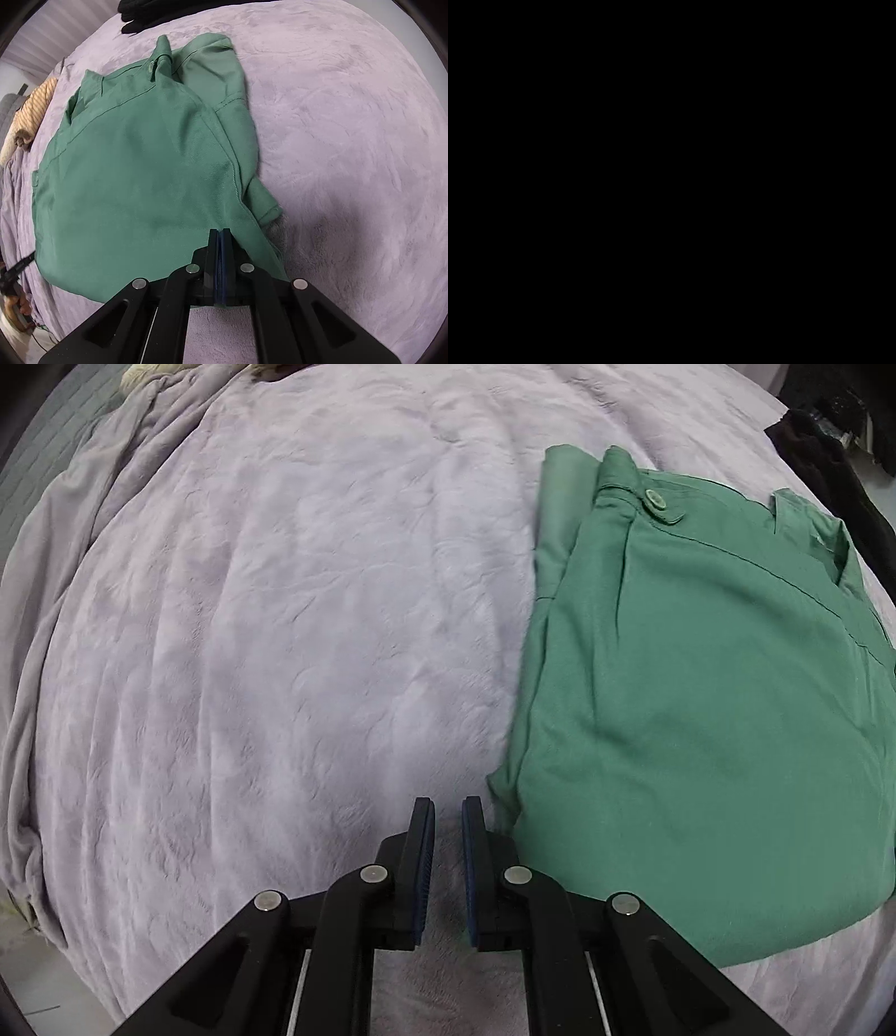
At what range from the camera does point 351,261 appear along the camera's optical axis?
8.2 centimetres

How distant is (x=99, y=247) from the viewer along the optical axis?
0.442 feet

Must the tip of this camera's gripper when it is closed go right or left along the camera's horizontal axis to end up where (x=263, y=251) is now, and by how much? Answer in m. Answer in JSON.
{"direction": "right", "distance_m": 0.025}

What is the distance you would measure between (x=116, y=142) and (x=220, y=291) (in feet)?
0.508

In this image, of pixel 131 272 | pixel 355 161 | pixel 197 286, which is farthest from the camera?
pixel 131 272

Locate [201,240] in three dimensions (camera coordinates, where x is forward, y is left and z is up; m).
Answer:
(0.113, 0.012, -0.034)

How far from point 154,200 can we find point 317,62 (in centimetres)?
18.5

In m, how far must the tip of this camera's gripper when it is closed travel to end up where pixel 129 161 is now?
0.101

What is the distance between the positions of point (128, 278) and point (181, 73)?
0.657 feet

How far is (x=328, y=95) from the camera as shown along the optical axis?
0.100 metres

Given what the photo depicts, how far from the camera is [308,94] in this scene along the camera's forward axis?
10.6 centimetres

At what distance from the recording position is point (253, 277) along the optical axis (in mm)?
69

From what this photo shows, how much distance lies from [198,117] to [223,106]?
2.2 cm

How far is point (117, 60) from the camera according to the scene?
0.198m

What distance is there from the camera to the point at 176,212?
0.119 meters

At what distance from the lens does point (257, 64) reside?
0.126 meters

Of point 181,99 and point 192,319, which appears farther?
point 181,99

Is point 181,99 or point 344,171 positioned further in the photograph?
point 181,99

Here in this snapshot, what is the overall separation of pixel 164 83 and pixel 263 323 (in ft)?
0.621

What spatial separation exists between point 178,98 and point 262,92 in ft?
0.233

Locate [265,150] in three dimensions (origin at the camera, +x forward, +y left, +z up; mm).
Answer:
(116, -32, 28)

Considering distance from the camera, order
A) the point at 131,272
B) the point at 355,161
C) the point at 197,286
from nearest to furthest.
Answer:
the point at 197,286 < the point at 355,161 < the point at 131,272

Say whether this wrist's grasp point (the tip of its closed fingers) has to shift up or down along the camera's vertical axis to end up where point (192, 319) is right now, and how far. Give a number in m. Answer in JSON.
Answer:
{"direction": "down", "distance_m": 0.064}

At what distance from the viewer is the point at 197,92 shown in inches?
5.24

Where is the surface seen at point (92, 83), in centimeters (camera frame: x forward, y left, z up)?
(17.6, 20.4, 17.1)

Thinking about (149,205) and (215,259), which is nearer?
(215,259)

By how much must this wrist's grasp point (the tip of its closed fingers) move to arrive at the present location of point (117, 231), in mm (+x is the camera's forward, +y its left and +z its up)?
(1, 91, 0)
